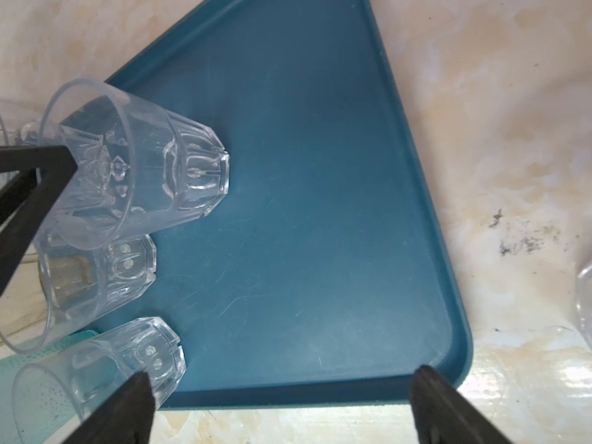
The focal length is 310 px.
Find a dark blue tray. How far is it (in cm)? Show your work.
Position in the image: (304, 292)
Opposite edges: (189, 13), (305, 403)
Size in pixels = sqrt((305 - 189)**2 + (403 - 13)**2) = 407 px
Physical size ~ 28.4 cm
Distance = focal length * physical size / size in pixels = 310 * 28.4 / 407 = 21.6 cm
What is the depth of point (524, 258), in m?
0.161
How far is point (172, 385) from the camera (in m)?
0.257
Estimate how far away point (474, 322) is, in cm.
17.3
